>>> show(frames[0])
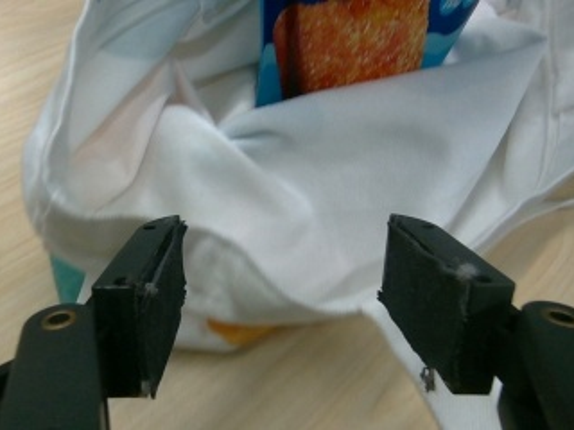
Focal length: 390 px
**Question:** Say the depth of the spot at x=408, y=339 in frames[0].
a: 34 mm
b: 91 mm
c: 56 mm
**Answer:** b: 91 mm

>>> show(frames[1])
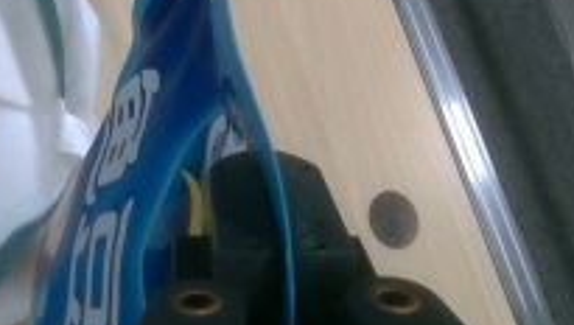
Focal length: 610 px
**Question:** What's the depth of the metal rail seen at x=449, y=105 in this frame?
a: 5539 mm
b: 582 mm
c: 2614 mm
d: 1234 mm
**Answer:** b: 582 mm

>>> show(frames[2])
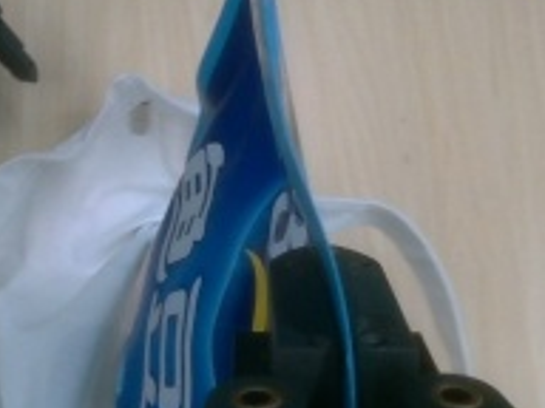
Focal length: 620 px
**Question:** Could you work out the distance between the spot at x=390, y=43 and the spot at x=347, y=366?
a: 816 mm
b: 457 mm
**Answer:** b: 457 mm

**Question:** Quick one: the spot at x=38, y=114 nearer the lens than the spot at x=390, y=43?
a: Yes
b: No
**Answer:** a: Yes

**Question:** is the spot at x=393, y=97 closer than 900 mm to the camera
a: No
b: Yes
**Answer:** b: Yes

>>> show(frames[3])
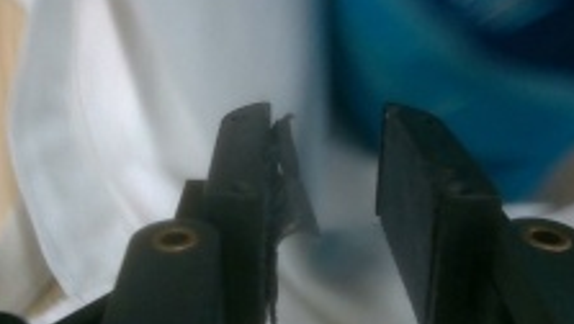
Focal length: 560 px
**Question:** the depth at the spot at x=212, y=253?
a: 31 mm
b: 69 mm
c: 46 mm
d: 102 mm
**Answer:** b: 69 mm

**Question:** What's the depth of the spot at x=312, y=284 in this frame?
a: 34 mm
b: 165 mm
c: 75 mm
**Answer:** b: 165 mm

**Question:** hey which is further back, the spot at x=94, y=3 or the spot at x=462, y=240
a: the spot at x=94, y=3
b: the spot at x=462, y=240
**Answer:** a: the spot at x=94, y=3

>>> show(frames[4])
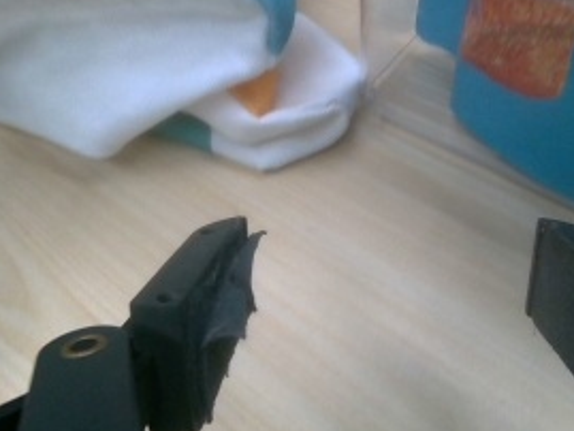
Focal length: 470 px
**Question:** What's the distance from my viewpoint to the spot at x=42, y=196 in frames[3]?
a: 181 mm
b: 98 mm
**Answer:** a: 181 mm

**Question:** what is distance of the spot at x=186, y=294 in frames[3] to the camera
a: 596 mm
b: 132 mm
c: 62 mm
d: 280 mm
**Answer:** c: 62 mm

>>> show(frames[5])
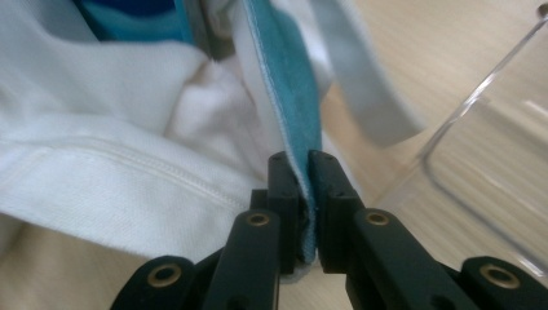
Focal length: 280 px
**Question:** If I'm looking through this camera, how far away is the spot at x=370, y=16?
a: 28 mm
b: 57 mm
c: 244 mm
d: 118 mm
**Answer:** c: 244 mm

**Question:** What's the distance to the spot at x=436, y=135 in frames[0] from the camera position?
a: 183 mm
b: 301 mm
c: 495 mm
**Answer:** a: 183 mm

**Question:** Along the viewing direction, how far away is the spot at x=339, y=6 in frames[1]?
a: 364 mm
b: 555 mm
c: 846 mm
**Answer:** b: 555 mm

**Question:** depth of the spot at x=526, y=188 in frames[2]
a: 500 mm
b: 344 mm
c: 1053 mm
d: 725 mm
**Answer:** a: 500 mm

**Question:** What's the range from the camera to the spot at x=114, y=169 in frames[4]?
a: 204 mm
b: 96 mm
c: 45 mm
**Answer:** a: 204 mm

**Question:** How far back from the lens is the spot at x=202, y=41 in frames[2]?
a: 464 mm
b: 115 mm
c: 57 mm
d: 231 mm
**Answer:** a: 464 mm

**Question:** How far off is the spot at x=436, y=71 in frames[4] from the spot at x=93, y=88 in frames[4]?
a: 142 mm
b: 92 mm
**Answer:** a: 142 mm

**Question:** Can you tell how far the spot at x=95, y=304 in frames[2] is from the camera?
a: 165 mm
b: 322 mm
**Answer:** b: 322 mm

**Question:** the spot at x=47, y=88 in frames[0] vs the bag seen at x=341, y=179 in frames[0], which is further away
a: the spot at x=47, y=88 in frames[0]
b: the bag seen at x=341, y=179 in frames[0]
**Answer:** a: the spot at x=47, y=88 in frames[0]

